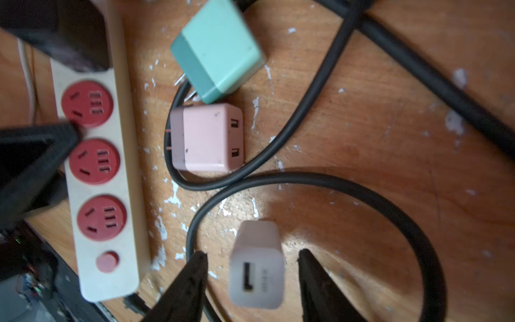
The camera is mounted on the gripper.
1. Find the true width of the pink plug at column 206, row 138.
5.0 cm
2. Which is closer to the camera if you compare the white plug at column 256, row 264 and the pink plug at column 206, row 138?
the white plug
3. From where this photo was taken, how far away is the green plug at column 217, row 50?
10.2 cm
